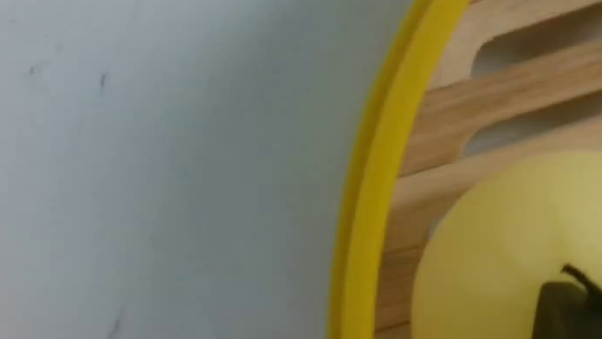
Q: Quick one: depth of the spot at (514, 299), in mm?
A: It's roughly 115 millimetres from the lens.
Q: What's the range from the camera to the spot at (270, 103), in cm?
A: 18 centimetres, roughly.
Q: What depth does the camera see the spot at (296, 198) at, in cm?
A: I'd estimate 18 centimetres.
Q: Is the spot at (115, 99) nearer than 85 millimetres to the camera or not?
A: no
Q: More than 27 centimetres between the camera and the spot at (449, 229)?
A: no
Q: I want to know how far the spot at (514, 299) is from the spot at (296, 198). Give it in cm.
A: roughly 7 centimetres
